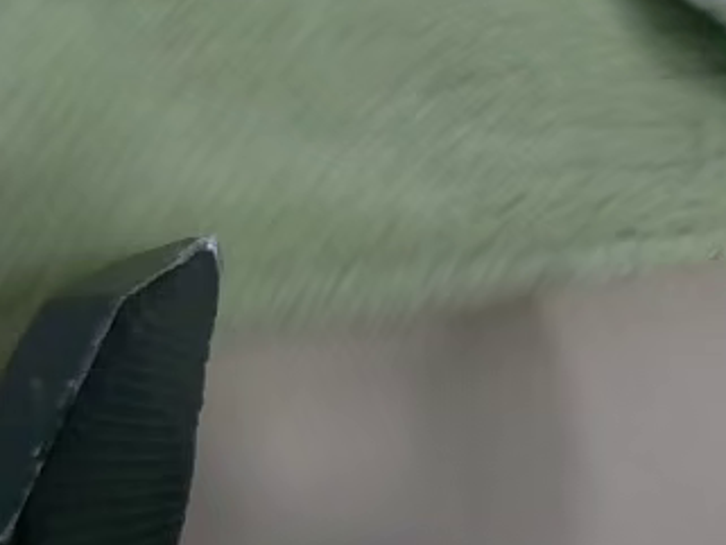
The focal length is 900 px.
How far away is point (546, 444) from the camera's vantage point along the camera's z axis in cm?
12.6

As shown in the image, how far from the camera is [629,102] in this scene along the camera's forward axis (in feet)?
0.46

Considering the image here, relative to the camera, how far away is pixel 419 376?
0.12 meters

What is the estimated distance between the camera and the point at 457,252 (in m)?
0.13

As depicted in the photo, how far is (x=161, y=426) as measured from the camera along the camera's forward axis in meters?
0.08

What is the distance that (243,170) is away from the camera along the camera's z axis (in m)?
0.12

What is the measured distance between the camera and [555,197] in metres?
0.13

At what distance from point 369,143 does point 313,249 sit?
1.8 cm

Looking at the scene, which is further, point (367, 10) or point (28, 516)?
point (367, 10)

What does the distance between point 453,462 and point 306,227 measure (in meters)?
0.04

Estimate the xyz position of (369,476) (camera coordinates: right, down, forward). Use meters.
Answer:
(0.001, 0.026, 0.118)

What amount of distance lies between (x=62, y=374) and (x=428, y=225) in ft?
0.22

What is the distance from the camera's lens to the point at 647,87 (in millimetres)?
144

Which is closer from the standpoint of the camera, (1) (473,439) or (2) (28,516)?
(2) (28,516)

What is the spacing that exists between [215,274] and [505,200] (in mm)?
49

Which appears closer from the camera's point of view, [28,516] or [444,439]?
[28,516]

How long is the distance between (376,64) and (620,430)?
0.211 ft

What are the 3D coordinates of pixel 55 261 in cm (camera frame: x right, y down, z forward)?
(-3.5, -0.1, 10.5)

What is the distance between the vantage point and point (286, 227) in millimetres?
119

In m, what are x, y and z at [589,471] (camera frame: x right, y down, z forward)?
(0.032, 0.028, 0.126)

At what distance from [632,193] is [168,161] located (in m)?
0.07
